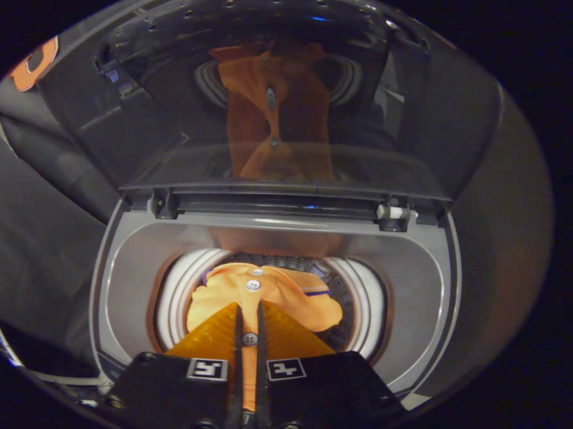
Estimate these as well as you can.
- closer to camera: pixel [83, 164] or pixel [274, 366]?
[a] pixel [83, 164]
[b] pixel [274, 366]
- [b]
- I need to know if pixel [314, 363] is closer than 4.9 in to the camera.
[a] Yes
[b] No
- [a]
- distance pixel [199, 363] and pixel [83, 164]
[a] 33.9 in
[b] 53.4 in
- [a]
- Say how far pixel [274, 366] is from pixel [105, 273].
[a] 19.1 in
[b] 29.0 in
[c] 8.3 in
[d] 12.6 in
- [c]
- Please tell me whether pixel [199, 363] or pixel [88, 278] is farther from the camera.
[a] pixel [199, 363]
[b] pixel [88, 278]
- [b]
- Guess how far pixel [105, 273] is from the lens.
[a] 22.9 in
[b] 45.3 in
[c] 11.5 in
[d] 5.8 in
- [d]
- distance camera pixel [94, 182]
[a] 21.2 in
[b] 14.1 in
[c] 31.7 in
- [a]
